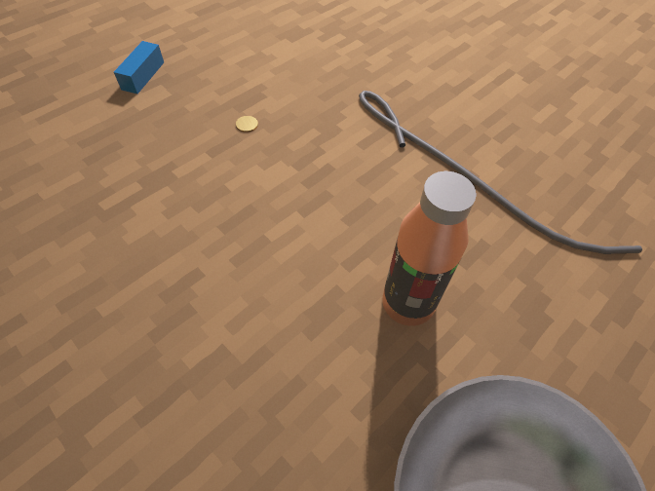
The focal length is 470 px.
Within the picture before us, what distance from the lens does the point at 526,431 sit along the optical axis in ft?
1.03

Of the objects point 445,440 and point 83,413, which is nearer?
point 445,440

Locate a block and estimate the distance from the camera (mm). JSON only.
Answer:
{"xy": [138, 67], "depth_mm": 502}

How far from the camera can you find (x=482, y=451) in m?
0.32

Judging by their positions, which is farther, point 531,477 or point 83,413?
point 83,413

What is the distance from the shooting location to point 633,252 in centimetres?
40.8

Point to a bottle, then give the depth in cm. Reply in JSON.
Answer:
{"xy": [429, 248], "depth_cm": 28.2}

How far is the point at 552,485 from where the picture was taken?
0.996ft

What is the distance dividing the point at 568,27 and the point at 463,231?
0.50 metres

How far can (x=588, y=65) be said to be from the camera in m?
0.56

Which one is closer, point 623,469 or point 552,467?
point 623,469

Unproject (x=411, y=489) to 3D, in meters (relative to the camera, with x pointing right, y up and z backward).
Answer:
(0.053, -0.151, -0.286)

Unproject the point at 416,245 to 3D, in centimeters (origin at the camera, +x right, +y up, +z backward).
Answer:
(5.6, 0.0, -28.6)

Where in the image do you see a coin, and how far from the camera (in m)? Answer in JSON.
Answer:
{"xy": [247, 124], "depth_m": 0.489}

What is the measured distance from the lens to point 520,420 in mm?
314

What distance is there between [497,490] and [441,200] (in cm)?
20.0

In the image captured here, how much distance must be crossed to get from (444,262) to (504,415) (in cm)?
12.1

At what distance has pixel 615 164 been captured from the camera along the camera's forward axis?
47.3cm

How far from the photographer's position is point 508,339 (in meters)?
0.36

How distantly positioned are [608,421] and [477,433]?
10.5cm
